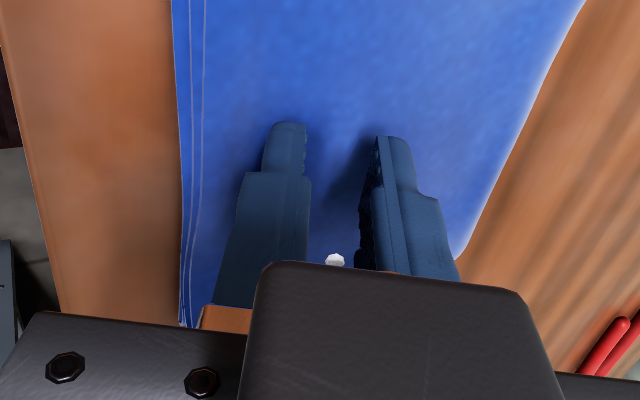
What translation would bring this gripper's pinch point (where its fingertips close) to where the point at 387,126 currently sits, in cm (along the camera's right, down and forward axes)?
(1.9, -1.5, 1.3)

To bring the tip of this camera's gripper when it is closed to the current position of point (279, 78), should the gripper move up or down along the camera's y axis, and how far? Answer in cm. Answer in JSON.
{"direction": "up", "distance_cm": 2.4}

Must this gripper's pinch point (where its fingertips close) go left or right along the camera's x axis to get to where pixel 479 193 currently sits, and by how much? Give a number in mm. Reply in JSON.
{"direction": "right", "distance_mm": 65}

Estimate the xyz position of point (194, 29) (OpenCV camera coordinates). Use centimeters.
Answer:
(-3.0, -4.1, 11.9)

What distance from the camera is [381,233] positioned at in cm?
11.4

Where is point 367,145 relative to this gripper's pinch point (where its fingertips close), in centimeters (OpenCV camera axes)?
(1.2, -0.8, 1.4)

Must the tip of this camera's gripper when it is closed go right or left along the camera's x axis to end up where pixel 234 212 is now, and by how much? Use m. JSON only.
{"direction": "left", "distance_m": 0.032}

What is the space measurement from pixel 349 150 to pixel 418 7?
4.9cm

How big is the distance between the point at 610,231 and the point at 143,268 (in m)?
0.30

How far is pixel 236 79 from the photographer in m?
0.13

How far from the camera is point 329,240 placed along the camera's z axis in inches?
7.63

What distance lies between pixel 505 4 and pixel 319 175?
8.1 cm

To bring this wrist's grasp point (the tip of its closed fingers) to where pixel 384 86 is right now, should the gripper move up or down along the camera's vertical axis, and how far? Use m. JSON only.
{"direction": "up", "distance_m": 0.026}

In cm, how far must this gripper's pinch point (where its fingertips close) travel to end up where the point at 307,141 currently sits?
1.2

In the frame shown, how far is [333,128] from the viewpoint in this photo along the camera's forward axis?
0.524ft

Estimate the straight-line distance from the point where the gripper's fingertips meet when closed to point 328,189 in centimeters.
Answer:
1.9

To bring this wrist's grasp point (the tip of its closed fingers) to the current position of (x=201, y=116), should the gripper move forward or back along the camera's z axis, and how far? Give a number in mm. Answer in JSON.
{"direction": "back", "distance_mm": 25}

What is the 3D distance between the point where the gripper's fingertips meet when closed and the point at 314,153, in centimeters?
0.9

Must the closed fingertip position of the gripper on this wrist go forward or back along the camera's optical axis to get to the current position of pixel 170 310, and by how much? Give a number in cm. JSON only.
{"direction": "forward", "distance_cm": 2.5}

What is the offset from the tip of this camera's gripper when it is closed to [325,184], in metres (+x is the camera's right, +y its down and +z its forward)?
(-0.003, 0.005, 0.016)
